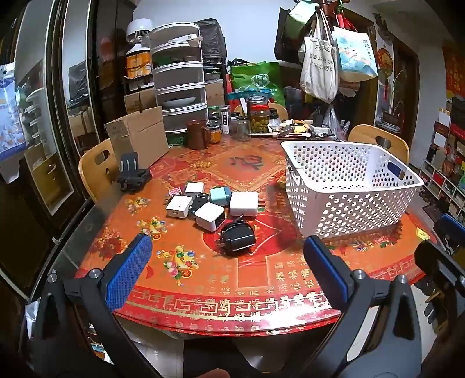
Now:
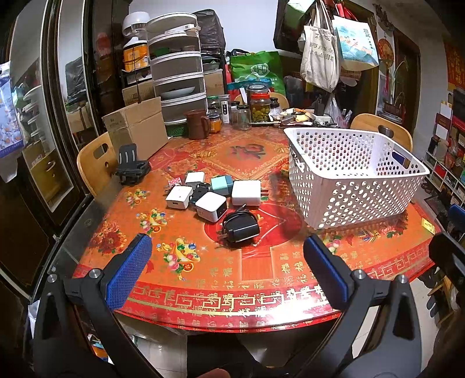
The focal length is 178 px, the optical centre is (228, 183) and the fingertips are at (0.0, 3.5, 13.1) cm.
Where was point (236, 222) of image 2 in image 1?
[233, 232]
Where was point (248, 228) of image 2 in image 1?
[244, 238]
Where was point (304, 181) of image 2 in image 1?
[299, 194]
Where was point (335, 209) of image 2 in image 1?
[329, 221]
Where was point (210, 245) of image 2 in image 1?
[209, 253]
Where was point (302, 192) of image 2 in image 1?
[298, 204]
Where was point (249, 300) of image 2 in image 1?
[244, 305]
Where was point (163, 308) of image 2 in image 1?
[162, 312]
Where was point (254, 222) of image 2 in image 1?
[251, 232]
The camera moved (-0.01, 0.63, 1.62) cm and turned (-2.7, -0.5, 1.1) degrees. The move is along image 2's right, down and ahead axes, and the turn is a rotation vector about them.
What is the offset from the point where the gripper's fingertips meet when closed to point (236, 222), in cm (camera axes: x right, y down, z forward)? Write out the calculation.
Match in image 1: (233, 232)
Lens distortion: small
With the camera's turn undone = (233, 232) rotated by (2.7, 0.5, -1.1) degrees = (235, 223)
Parallax in x = 235 − 236 = -1 px, too small to triangulate
Estimated depth ≈ 31.2 cm
Right of the camera = (x − centre x) × depth ÷ focal length = (236 − 228) × 31.2 ÷ 178 = 1.4 cm
Down from the camera = (y − centre y) × depth ÷ focal length = (222 − 183) × 31.2 ÷ 178 = 6.8 cm
Offset = (right, down, depth) − fingertips = (1.4, 6.8, 31.2) − (0.0, 3.5, 13.1) = (1.4, 3.3, 18.1) cm
Is that point where the fingertips would close? no
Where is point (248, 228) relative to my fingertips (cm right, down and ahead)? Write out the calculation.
Match in image 1: (244, 238)
Lens distortion: small
With the camera's turn undone = (244, 238) rotated by (2.7, 0.5, -1.1) degrees = (246, 229)
Parallax in x = 246 − 248 = -2 px, too small to triangulate
Estimated depth ≈ 30.1 cm
Right of the camera = (x − centre x) × depth ÷ focal length = (248 − 228) × 30.1 ÷ 178 = 3.4 cm
Down from the camera = (y − centre y) × depth ÷ focal length = (228 − 183) × 30.1 ÷ 178 = 7.6 cm
Offset = (right, down, depth) − fingertips = (3.4, 7.6, 30.1) − (0.0, 3.5, 13.1) = (3.4, 4.1, 17.0) cm
Is that point where the fingertips would close? no
